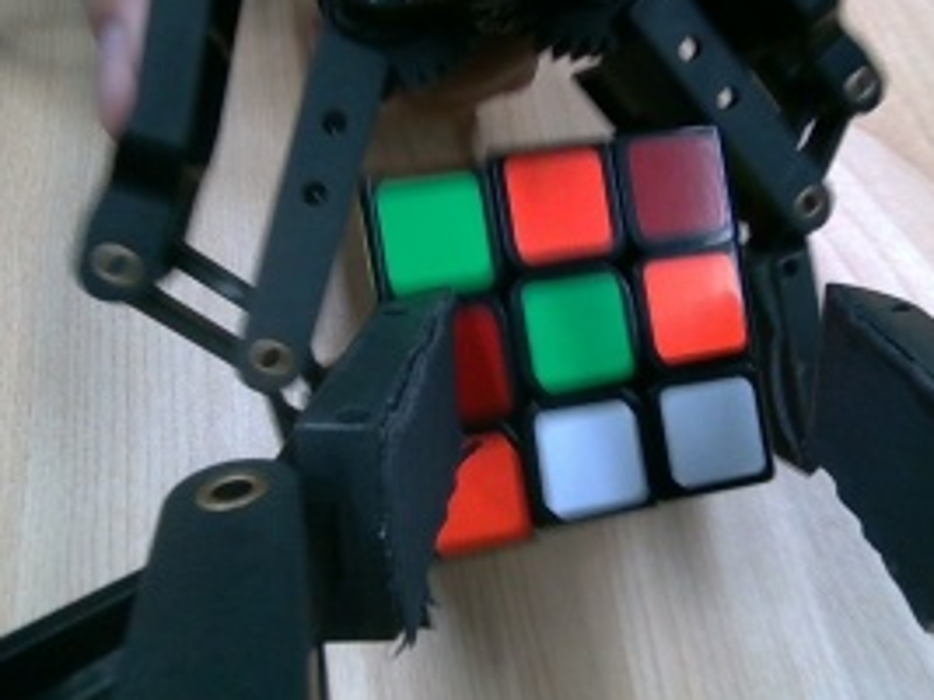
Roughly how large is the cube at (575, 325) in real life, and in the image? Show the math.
Actual size ≈ 1.4 cm
Edges: (570, 278), (584, 389)
Apparent size = √((584 − 570)² + (389 − 278)²) = 112 px
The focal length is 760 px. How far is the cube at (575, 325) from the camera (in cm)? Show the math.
Depth = focal length × actual size / apparent size = 760 × 1.4 / 112 = 9.5 cm
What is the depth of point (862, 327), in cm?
8.5
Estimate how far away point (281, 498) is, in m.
0.061
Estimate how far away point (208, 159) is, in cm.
10.0
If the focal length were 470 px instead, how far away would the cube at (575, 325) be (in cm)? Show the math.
Depth = focal length × actual size / apparent size = 470 × 1.4 / 112 = 5.9 cm
